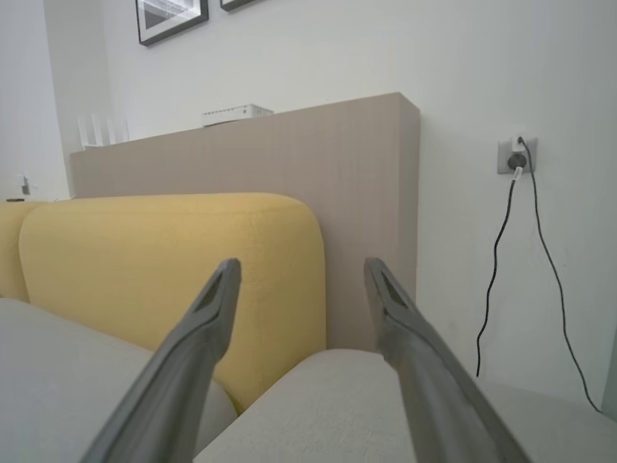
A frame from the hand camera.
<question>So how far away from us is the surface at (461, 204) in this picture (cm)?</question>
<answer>87.2 cm</answer>
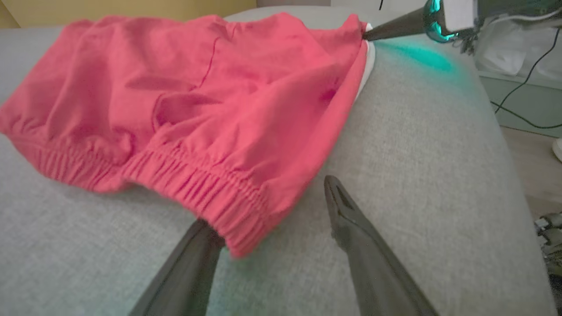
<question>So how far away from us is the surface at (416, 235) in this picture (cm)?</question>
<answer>9.8 cm</answer>
